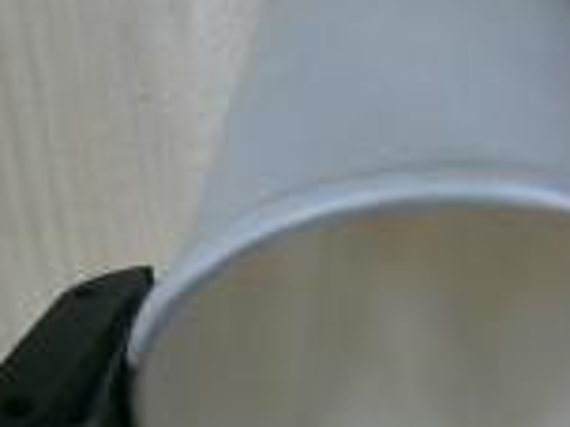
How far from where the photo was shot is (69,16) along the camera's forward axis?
212 millimetres

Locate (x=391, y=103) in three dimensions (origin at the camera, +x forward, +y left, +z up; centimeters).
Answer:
(6.8, -0.9, 0.9)

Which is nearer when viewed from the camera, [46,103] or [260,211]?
[260,211]

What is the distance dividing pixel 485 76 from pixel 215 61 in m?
0.14

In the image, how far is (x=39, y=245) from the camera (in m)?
0.22

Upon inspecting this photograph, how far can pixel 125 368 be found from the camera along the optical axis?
0.08 m

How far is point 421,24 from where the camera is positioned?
78mm

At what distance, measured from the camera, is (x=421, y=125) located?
0.210 feet

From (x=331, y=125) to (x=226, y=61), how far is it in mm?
137

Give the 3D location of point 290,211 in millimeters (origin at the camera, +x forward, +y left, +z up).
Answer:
(63, -1, 0)

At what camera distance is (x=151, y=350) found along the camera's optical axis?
0.07 meters

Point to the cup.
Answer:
[440,335]

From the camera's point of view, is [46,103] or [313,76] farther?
[46,103]

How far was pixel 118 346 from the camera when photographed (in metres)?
0.08

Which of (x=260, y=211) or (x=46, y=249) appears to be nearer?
(x=260, y=211)

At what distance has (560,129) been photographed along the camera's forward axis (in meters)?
0.07

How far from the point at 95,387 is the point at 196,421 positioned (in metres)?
0.01
